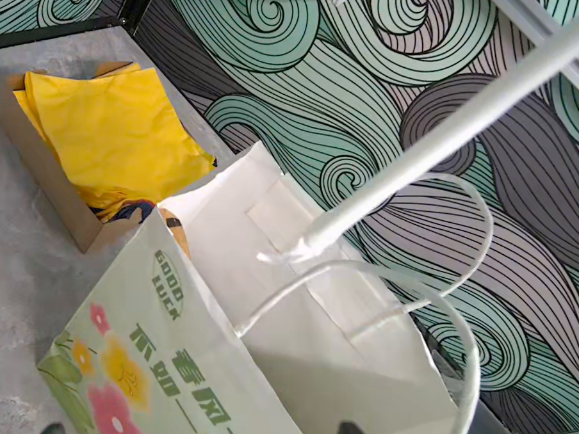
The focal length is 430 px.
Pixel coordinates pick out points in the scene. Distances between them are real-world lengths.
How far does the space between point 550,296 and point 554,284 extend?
2.1 centimetres

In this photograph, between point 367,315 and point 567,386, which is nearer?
point 367,315

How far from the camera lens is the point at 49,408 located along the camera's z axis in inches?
14.16

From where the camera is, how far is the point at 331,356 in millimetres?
341

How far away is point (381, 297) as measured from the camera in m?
0.31

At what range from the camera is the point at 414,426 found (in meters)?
0.31

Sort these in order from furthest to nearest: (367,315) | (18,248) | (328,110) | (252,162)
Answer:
(328,110) > (18,248) > (367,315) > (252,162)

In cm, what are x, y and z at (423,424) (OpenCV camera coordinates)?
(8.2, 12.4, 30.9)

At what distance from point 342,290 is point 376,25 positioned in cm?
47.3

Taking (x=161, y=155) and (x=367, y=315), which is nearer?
(x=367, y=315)

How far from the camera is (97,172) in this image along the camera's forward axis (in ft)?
1.54

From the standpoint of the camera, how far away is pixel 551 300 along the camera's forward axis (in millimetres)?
757

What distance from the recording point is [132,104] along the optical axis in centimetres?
56.6

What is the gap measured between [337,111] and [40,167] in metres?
0.48

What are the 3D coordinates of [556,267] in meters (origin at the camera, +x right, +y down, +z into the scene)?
(0.379, 0.067, 0.733)

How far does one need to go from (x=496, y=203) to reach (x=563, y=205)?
7.7cm

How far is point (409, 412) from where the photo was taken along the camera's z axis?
31.5 cm

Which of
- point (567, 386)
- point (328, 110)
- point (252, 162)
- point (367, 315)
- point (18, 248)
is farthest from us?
point (567, 386)

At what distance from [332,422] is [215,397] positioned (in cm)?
15.0

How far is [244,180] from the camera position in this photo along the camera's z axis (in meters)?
0.31

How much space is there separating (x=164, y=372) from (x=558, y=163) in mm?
622

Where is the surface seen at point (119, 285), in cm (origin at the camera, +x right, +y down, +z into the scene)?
(-10.5, 3.9, 25.2)

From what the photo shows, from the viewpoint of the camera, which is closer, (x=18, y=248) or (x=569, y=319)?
(x=18, y=248)
